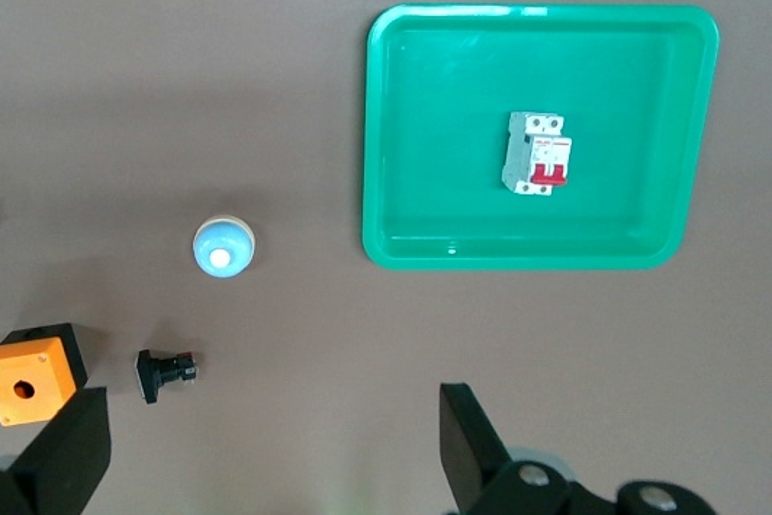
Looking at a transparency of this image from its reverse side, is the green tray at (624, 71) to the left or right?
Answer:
Left.
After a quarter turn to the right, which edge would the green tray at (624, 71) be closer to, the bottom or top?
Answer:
Bottom.
